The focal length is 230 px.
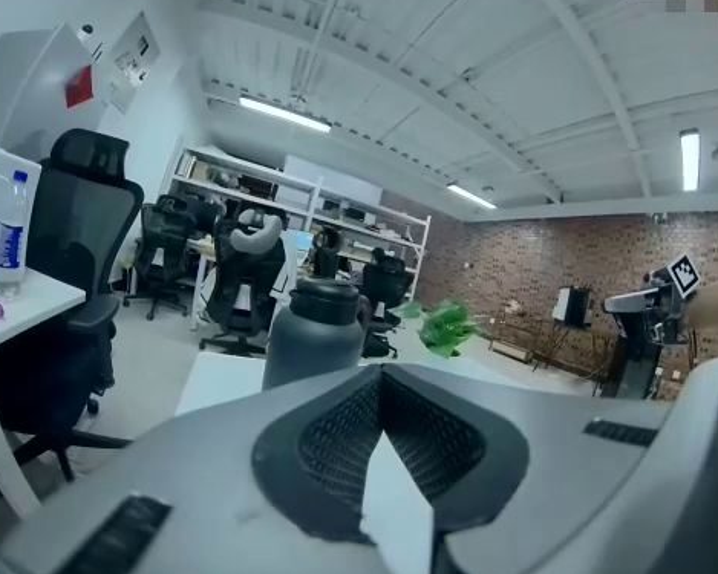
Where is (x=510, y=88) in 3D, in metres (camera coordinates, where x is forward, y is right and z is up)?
(1.444, 1.469, 1.874)

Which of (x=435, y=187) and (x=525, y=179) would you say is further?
(x=435, y=187)

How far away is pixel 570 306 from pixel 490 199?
9.200 feet

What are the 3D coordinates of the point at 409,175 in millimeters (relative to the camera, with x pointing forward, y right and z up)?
(3938, 950, 2096)

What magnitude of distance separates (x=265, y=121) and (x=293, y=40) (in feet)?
6.538

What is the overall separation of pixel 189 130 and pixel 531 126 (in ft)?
14.622

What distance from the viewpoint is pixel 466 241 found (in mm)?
4687

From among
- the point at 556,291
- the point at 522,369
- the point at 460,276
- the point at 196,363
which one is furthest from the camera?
the point at 460,276

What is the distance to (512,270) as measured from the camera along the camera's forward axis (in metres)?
3.767

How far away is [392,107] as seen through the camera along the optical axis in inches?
91.10

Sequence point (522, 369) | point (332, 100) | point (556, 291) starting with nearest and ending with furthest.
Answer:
point (332, 100) → point (522, 369) → point (556, 291)

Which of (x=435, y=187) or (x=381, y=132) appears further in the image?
(x=435, y=187)

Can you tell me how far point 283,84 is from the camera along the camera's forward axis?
2.196 metres

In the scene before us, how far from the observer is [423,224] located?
364.4 cm

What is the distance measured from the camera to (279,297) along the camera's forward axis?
1.428 metres

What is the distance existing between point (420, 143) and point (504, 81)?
165.7 cm

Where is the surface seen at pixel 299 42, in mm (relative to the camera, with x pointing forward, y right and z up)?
(1296, -567, 2074)

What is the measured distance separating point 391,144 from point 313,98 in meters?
1.430

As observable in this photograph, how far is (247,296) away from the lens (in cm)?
138.3

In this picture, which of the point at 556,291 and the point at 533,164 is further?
the point at 556,291

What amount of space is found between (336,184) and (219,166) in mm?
2098

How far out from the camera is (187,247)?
2.113 m

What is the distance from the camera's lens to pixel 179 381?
127.0cm
